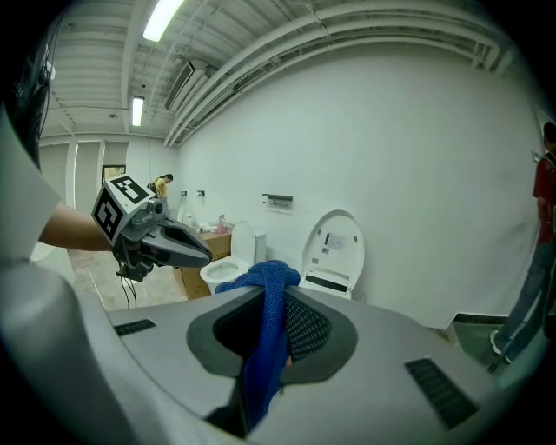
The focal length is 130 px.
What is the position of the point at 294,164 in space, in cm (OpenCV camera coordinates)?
(17.0, -53.6, 115.5)

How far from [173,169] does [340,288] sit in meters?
4.91

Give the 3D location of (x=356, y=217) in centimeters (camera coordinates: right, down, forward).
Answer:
(60.4, -3.4, 90.1)

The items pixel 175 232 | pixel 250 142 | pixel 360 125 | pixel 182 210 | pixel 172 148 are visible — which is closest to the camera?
pixel 175 232

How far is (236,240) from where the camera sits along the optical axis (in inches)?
52.18

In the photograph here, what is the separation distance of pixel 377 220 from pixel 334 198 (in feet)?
1.19

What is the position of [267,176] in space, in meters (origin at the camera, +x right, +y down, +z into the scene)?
(-0.103, -0.497, 1.359)

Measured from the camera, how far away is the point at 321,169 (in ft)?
3.35

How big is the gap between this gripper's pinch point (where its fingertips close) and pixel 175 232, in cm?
19.3

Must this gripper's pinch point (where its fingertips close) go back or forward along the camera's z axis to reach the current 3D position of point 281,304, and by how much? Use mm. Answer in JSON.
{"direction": "back", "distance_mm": 18}

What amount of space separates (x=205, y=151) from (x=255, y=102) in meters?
1.40

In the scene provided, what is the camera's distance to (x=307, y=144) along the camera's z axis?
1.06m

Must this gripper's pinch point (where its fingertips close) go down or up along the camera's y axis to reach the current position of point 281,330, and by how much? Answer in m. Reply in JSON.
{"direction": "down", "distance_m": 0.031}

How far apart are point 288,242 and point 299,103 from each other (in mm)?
1402

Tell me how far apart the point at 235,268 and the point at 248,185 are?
969 mm

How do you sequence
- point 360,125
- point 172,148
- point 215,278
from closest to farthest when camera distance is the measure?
point 360,125 < point 215,278 < point 172,148

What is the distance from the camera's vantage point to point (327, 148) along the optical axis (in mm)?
965

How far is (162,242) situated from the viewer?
14.6 centimetres

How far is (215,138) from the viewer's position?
194.0 cm

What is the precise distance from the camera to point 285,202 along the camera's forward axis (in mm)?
1266

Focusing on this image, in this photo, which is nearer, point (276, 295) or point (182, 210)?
point (276, 295)

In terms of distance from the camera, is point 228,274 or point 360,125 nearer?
point 360,125

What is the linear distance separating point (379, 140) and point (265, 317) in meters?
1.20

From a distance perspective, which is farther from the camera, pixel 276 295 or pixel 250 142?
pixel 250 142

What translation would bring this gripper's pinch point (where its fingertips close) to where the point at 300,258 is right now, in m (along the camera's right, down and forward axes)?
(0.235, 0.301, 1.129)

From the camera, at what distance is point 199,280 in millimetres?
1152

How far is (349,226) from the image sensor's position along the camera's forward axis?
0.88m
